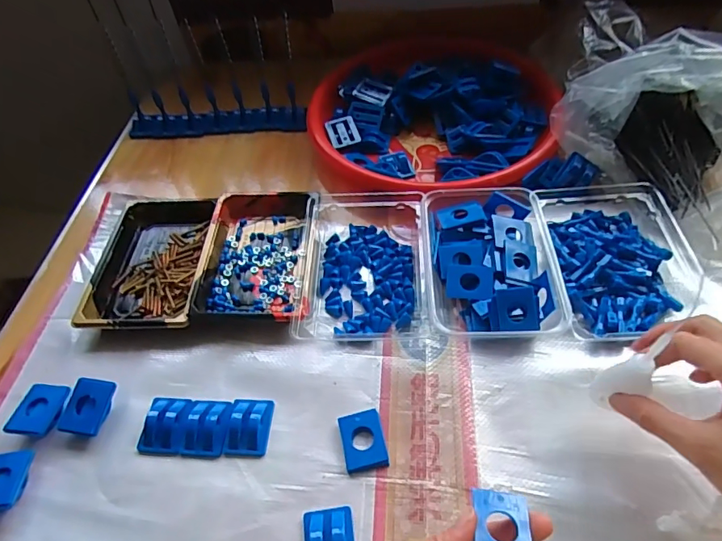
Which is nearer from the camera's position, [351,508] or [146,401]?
[351,508]

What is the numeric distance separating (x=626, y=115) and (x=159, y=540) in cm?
56.1

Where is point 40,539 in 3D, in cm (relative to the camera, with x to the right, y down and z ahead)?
(-23.2, 19.5, 34.7)

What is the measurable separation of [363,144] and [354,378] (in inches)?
11.78

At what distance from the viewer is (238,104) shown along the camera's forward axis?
2.080ft

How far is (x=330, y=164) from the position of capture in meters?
0.533

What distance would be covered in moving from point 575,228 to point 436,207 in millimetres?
137

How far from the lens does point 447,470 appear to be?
35.2 cm

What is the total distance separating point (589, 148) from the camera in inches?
20.30

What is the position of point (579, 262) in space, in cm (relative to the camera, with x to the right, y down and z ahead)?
(20.0, -0.8, 43.8)

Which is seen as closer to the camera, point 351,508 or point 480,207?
point 351,508

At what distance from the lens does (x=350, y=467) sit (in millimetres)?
358

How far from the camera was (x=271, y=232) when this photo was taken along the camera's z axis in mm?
518

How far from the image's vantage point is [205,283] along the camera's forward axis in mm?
464

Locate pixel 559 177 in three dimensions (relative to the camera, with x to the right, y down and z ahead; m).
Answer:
(0.211, -0.099, 0.508)

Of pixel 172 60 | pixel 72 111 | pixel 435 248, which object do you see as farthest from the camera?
pixel 72 111

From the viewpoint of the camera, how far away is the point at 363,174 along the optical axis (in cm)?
52.5

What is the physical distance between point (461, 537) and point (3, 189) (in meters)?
1.232

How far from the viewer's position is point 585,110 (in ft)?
1.701

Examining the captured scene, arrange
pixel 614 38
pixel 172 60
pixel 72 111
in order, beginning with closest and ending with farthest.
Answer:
pixel 614 38, pixel 172 60, pixel 72 111

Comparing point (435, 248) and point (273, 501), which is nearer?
point (273, 501)

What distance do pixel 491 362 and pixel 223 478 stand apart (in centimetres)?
23.3

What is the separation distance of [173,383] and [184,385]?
10mm
